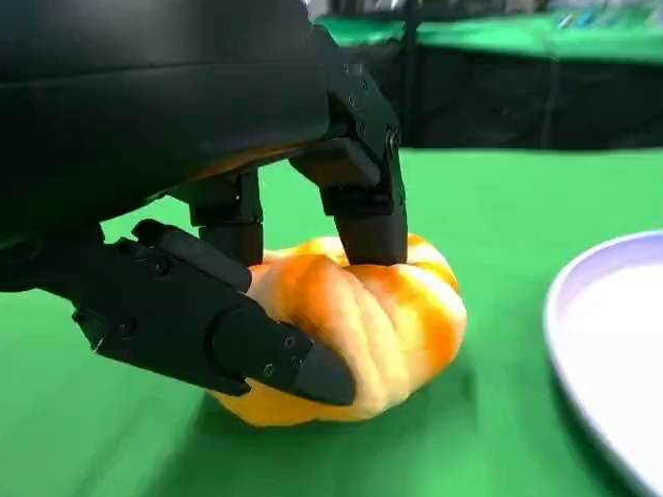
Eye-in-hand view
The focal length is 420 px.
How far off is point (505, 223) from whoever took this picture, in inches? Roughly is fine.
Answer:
11
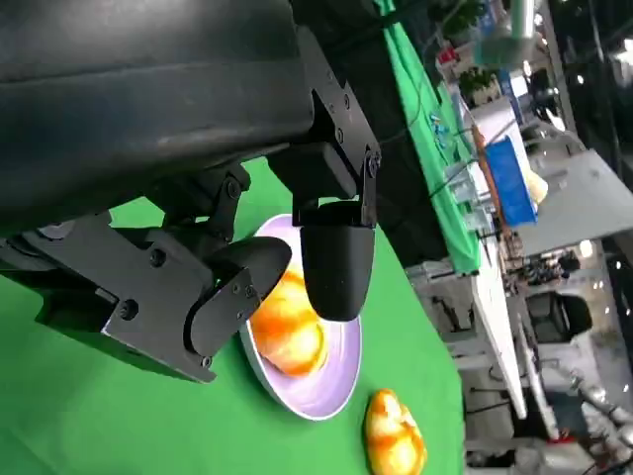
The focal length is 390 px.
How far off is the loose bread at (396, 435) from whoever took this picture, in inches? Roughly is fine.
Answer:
17
